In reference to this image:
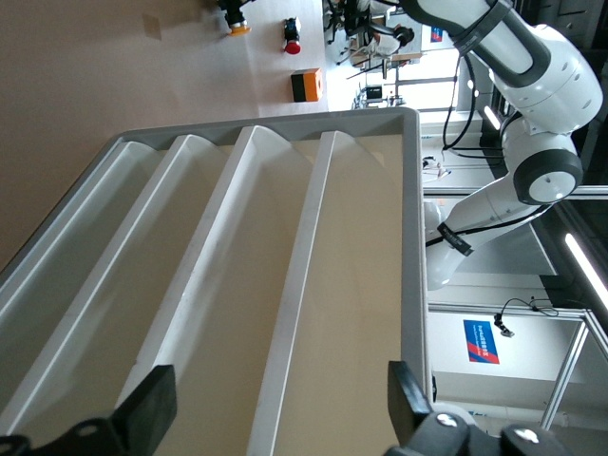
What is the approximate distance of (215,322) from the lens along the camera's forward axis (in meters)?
0.222

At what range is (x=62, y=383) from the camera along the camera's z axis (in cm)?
21.0

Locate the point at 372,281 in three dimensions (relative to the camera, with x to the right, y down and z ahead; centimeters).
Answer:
(4.1, 3.1, 23.0)

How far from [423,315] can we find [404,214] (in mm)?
68

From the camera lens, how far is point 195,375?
20.2 cm

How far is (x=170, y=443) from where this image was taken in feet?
0.600

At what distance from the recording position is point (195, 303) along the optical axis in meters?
0.221

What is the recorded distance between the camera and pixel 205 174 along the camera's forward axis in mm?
325

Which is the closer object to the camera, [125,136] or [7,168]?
[7,168]

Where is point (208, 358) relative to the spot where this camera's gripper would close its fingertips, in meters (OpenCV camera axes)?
(-0.046, 0.010, 0.045)

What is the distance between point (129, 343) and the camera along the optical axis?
23.5 centimetres

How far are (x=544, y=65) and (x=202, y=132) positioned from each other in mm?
422

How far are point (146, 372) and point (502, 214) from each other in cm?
61.8

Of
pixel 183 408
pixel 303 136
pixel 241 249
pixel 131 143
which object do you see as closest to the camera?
pixel 183 408

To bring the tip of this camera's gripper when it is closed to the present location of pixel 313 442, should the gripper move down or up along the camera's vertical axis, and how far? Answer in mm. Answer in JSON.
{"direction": "down", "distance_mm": 41}

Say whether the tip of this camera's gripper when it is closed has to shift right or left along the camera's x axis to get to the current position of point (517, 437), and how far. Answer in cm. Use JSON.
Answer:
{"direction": "right", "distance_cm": 6.6}

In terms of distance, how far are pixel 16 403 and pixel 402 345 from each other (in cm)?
20.3

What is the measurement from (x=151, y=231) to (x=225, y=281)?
81 mm

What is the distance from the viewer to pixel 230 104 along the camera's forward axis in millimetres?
606

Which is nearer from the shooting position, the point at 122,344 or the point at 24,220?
the point at 122,344

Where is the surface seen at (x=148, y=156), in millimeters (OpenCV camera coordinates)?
(-149, -72, 346)

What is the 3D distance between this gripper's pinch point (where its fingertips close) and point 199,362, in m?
0.067

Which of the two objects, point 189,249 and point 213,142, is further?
point 213,142

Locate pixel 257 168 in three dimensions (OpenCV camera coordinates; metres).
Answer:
(-0.041, -0.053, 0.305)

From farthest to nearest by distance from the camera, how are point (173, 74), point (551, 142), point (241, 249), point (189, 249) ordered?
point (551, 142) > point (173, 74) > point (241, 249) > point (189, 249)

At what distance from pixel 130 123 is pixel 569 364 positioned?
2.108 meters

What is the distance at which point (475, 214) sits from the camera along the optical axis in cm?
67.1
